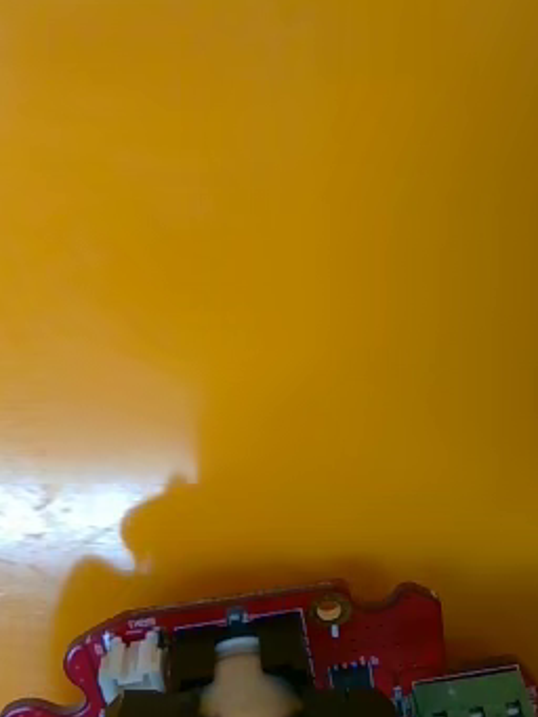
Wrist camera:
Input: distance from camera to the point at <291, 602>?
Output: 11.5 centimetres
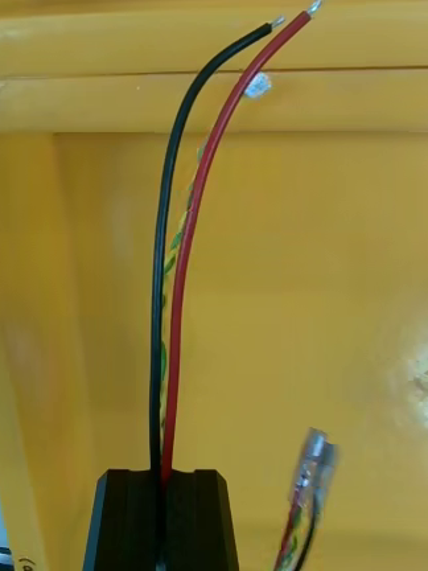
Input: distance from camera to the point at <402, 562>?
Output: 30.7 centimetres
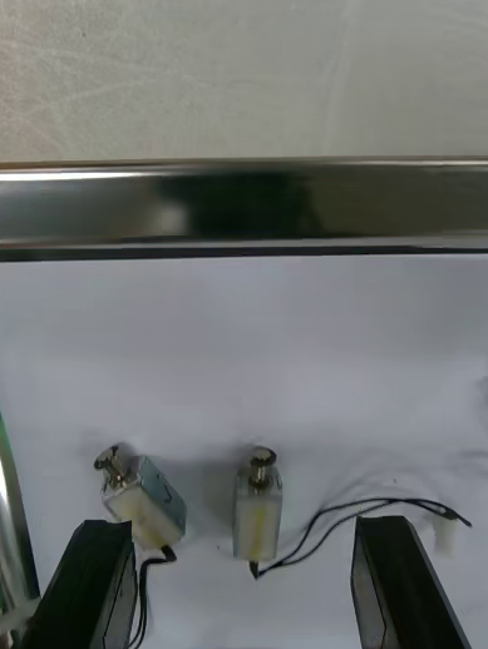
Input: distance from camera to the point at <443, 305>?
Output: 11.0 centimetres
